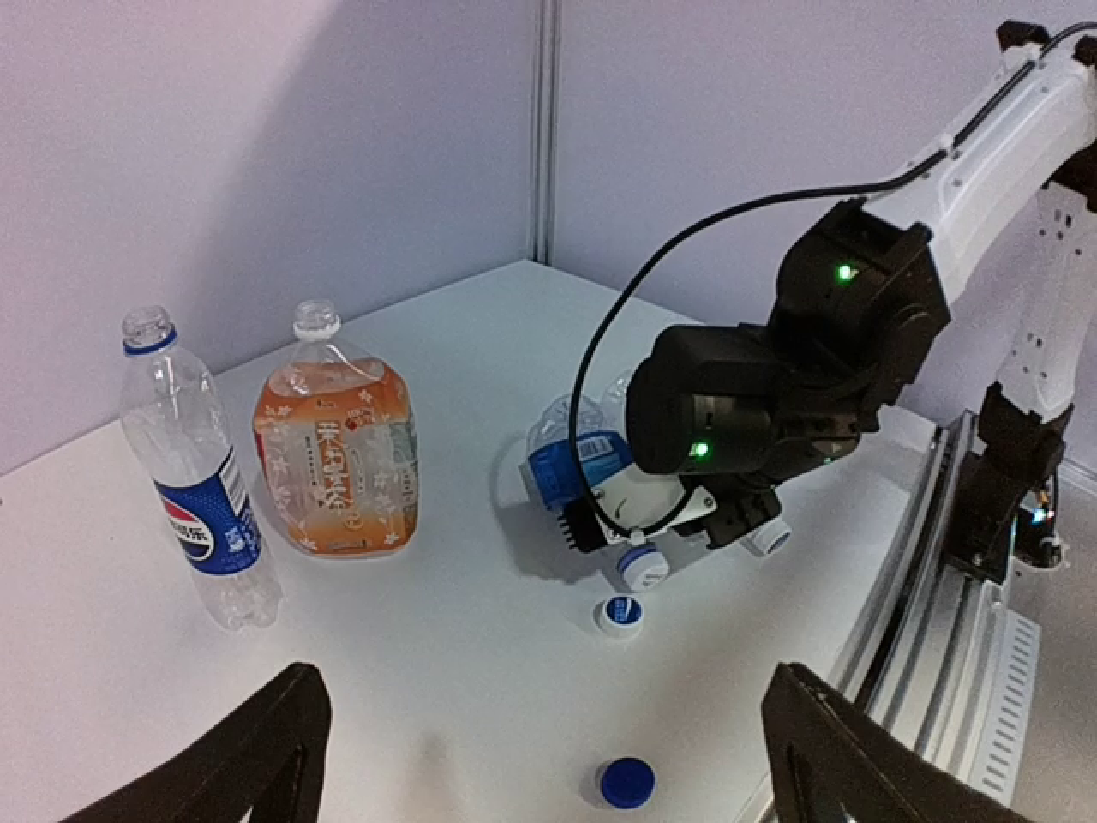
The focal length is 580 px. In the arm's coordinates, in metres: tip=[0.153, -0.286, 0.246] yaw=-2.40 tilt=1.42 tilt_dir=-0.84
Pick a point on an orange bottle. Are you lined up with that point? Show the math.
Orange bottle: at (333, 424)
Going straight down, the gripper lands: below the picture
Gap right in the picture: about -0.128 m
Gap up in the picture: about 0.251 m
Picture right, in the arm's axes = (cos(yaw), sin(yaw)) = (cos(-2.40), sin(-2.40)) = (-0.737, -0.675)
Picture up, in the arm's axes = (-sin(yaw), cos(yaw)) = (0.675, -0.737)
Move = gap right * picture right + gap up * picture up = -0.128 * (-0.737, -0.675) + 0.251 * (0.675, -0.737) = (0.264, -0.099) m
Target = tip + move = (0.153, -0.286) + (0.264, -0.099) = (0.417, -0.385) m
Length of the move = sqrt(0.264^2 + (-0.099)^2) = 0.282 m
Lined up (within 0.02 m)? 0.282 >= 0.02, so no
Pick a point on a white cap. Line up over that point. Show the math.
White cap: at (641, 566)
Going straight down, the gripper lands: below the picture
Gap right in the picture: about 0.090 m
Gap up in the picture: about 0.220 m
Picture right, in the arm's axes = (cos(yaw), sin(yaw)) = (cos(-2.40), sin(-2.40)) = (-0.737, -0.675)
Picture up, in the arm's axes = (-sin(yaw), cos(yaw)) = (0.675, -0.737)
Move = gap right * picture right + gap up * picture up = 0.090 * (-0.737, -0.675) + 0.220 * (0.675, -0.737) = (0.082, -0.223) m
Target = tip + move = (0.153, -0.286) + (0.082, -0.223) = (0.235, -0.509) m
Length of the move = sqrt(0.082^2 + (-0.223)^2) = 0.238 m
Lined up before moving (within 0.02 m)? 0.238 >= 0.02, so no
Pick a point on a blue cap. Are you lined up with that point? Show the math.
Blue cap: at (626, 779)
Going straight down, the gripper lands: below the picture
Gap right in the picture: about 0.071 m
Gap up in the picture: about 0.070 m
Picture right, in the arm's axes = (cos(yaw), sin(yaw)) = (cos(-2.40), sin(-2.40)) = (-0.737, -0.675)
Picture up, in the arm's axes = (-sin(yaw), cos(yaw)) = (0.675, -0.737)
Move = gap right * picture right + gap up * picture up = 0.071 * (-0.737, -0.675) + 0.070 * (0.675, -0.737) = (-0.005, -0.100) m
Target = tip + move = (0.153, -0.286) + (-0.005, -0.100) = (0.148, -0.386) m
Length of the move = sqrt((-0.005)^2 + (-0.100)^2) = 0.100 m
Lined up (within 0.02 m)? 0.100 >= 0.02, so no
